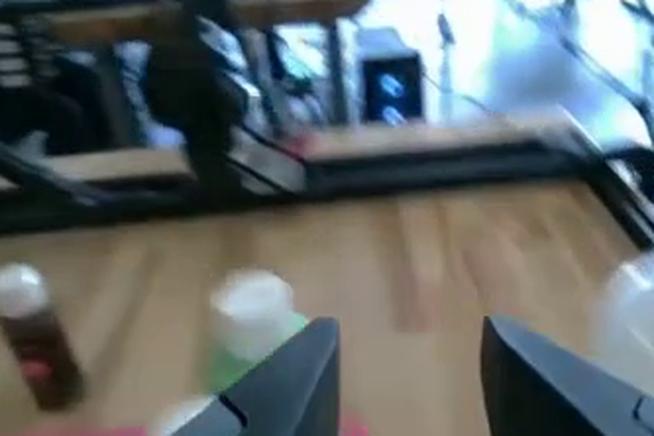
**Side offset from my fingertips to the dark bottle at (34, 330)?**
Left: 21cm.

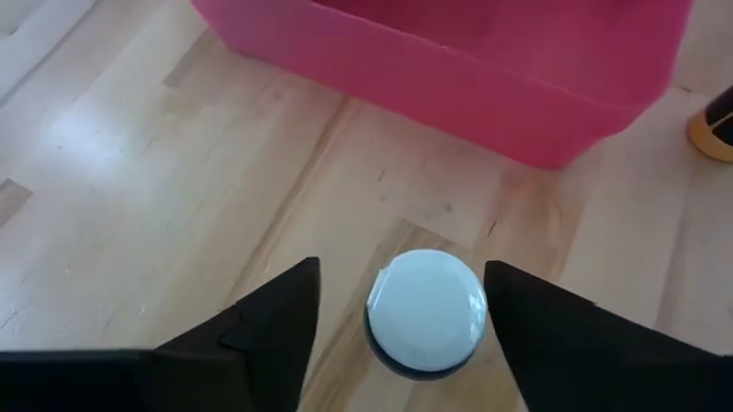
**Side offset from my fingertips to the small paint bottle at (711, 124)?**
Right: 16cm.

